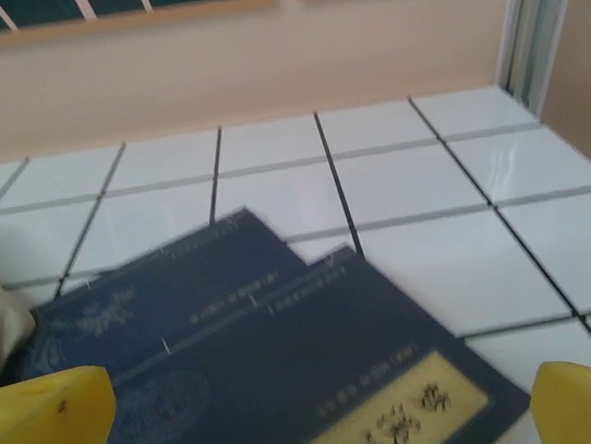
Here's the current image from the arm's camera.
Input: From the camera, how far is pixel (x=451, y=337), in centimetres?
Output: approx. 19.9 cm
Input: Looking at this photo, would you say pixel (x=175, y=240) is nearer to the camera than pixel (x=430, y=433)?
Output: no
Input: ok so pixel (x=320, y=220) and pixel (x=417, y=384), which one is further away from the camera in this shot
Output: pixel (x=320, y=220)
